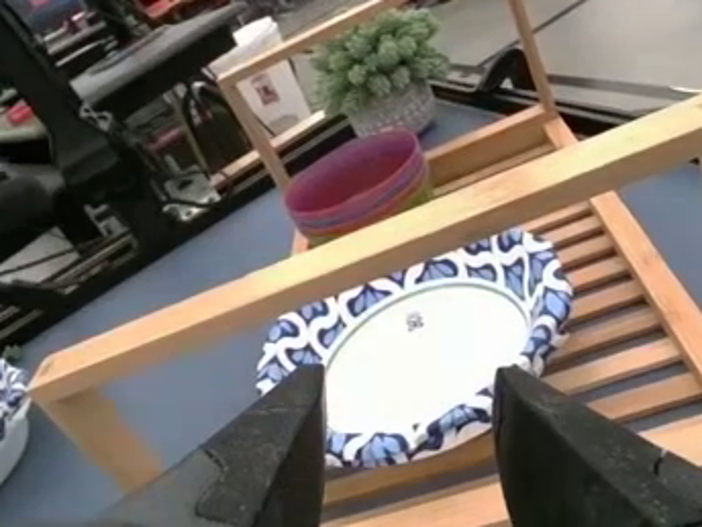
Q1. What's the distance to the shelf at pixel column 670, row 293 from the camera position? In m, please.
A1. Approximately 0.359 metres

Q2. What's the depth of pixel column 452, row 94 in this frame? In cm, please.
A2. Approximately 78.7 centimetres

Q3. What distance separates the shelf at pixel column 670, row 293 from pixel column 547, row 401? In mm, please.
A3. Approximately 307 millimetres

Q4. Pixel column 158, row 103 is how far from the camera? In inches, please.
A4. Approximately 52.5 inches

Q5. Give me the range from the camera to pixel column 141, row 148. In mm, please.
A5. Approximately 774 millimetres

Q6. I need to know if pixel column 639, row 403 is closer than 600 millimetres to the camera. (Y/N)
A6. Y

